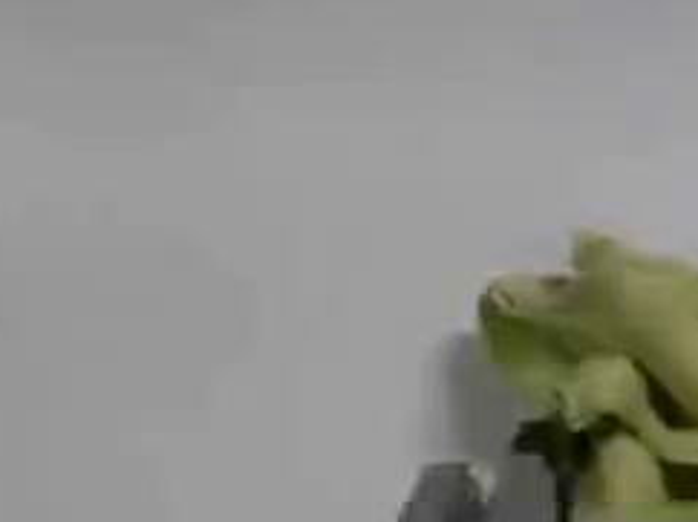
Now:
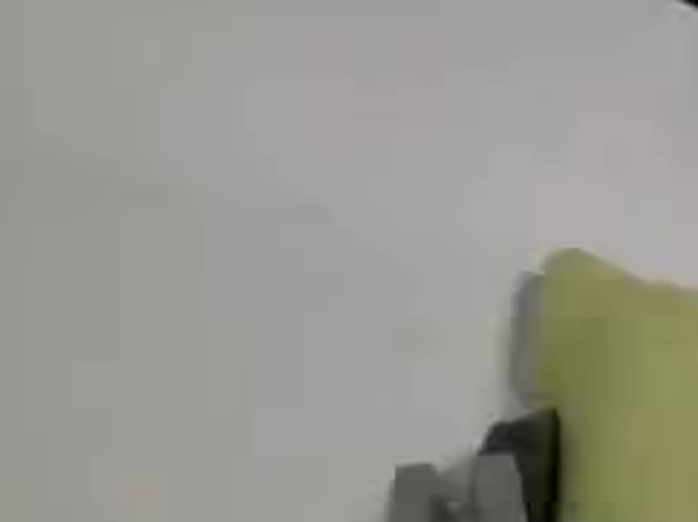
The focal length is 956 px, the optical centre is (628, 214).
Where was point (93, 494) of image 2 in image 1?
[457, 417]
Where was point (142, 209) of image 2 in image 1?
[448, 249]
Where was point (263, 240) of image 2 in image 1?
[535, 252]
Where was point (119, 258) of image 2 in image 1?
[440, 281]
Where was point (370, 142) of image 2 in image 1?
[601, 172]
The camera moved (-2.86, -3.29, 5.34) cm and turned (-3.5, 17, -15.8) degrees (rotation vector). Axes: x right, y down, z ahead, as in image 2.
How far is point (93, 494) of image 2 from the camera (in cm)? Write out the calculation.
Same point in image 1: (457, 417)
Lens distortion: small
With the camera's turn undone = (457, 417) rotated by (3.5, -17, 15.8) degrees = (97, 275)
Parallax in y = 275 - 494 = -219 px
Pixels from centre = 275 - 214 = 61 px
Depth = (focal length * move down - pixels from centre * move ahead) / parallax = (956 * (-3.29) - 61 * 5.34) / (-219) = (-3145.24 - 325.74) / (-219) = -3470.98 / (-219) = 15.8 cm
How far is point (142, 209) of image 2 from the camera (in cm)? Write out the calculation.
Same point in image 1: (448, 249)
Lens distortion: small
With the camera's turn undone = (448, 249) rotated by (3.5, -17, 15.8) degrees = (136, 94)
Parallax in y = 94 - 209 = -115 px
Pixels from centre = 94 - 214 = -120 px
Depth = (focal length * move down - pixels from centre * move ahead) / parallax = (956 * (-3.29) - (-120) * 5.34) / (-115) = (-3145.24 - (-640.8)) / (-115) = -2504.44 / (-115) = 21.8 cm
